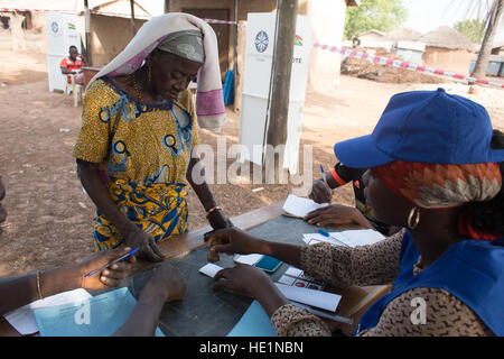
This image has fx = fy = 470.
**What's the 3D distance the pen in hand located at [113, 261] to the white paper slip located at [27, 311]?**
In the real scene, the pen in hand located at [113, 261] and the white paper slip located at [27, 311] are separated by 0.224 m, point to point.

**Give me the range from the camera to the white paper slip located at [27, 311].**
The white paper slip located at [27, 311] is at a depth of 1.087 m.

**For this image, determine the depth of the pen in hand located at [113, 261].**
The photo places the pen in hand located at [113, 261] at a depth of 1.213 m.

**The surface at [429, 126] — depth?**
From the lens, the surface at [429, 126] is about 0.888 m away.

